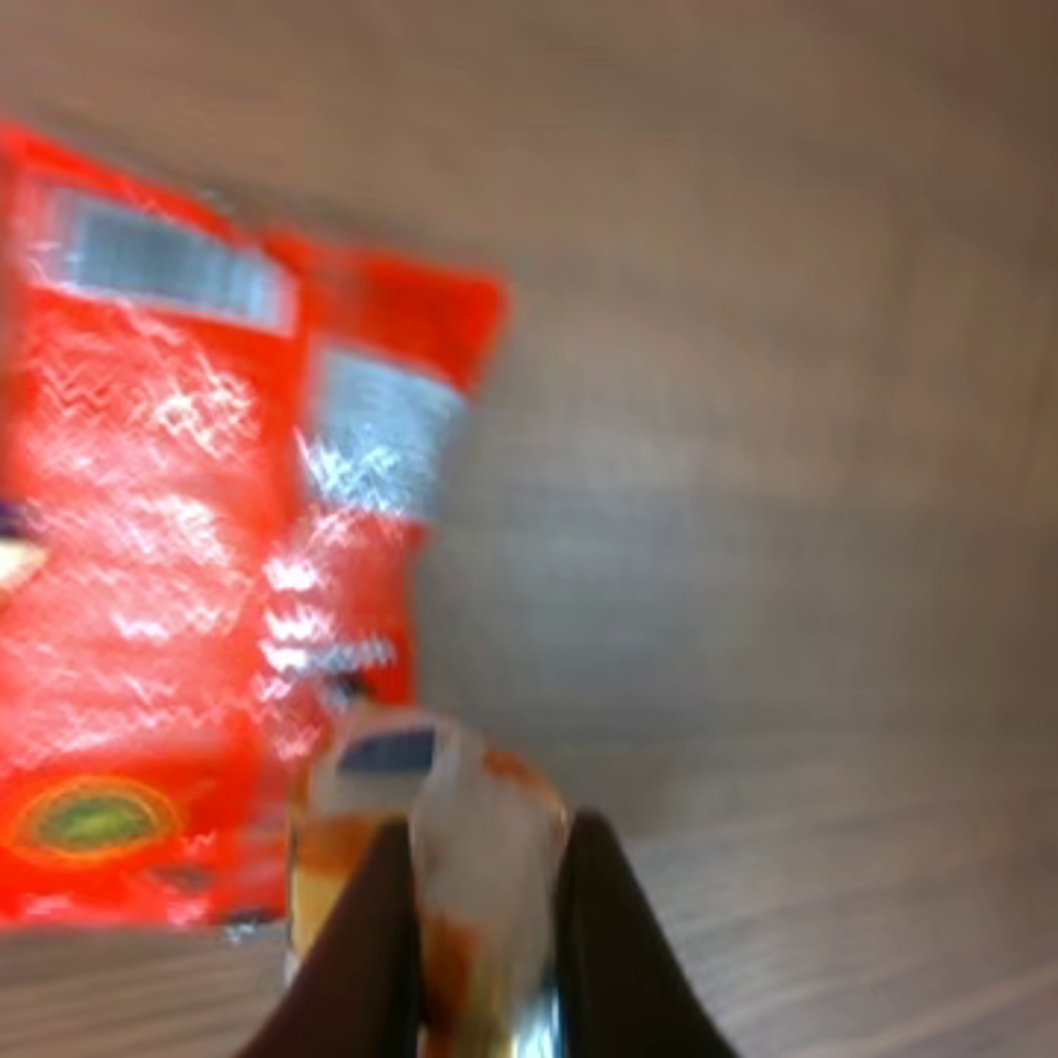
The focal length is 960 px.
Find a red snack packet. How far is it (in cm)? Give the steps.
Pixel: (89, 824)
Endpoints: (86, 925), (119, 174)
Span in the image = √((119 − 86)² + (925 − 174)²) = 752 px
Real span ≈ 15.9 cm
Distance from the camera = focal length × real span ÷ span in the image = 960 × 15.9 ÷ 752 = 20.3 cm
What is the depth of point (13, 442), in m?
0.180
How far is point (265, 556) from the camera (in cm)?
19.3
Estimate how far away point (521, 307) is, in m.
0.260
